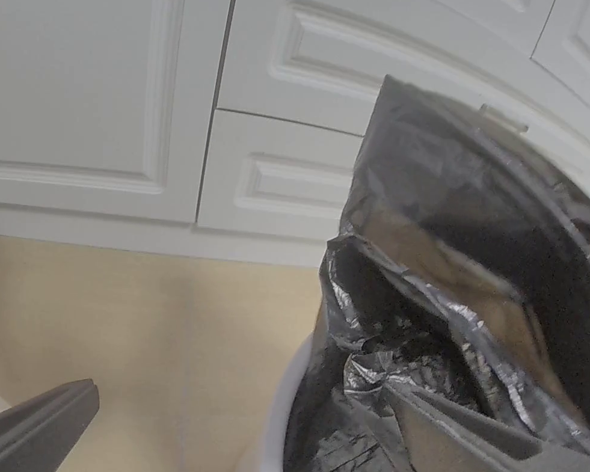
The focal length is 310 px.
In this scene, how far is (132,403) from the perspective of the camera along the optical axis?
1.002ft

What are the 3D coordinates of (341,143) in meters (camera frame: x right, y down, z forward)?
(0.061, -0.119, 0.396)

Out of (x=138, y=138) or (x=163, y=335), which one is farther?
(x=163, y=335)

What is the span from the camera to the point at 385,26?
0.301 metres

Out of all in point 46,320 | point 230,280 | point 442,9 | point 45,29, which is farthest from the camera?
point 230,280

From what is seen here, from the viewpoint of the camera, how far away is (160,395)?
326 mm

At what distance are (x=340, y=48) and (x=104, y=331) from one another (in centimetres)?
45.3

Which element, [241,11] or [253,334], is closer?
[241,11]

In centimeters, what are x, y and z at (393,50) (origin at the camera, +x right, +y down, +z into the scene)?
(11.8, -20.8, 32.2)

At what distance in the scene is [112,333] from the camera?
1.173 ft

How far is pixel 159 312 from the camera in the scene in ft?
1.334

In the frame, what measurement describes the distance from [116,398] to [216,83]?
383 millimetres

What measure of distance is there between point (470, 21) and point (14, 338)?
2.286 ft

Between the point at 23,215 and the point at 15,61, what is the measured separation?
246mm

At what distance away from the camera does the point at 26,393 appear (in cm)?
25.6

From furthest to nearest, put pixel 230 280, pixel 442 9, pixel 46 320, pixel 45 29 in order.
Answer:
pixel 230 280 > pixel 46 320 > pixel 442 9 > pixel 45 29

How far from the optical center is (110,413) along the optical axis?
11.32 inches

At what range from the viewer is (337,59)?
31.9 centimetres

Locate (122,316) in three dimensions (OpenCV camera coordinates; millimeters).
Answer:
(-234, 114, 381)

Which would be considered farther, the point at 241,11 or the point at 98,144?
the point at 98,144

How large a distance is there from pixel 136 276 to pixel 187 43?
337mm

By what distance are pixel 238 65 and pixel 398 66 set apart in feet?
0.608

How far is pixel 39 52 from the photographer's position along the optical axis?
23.0 cm
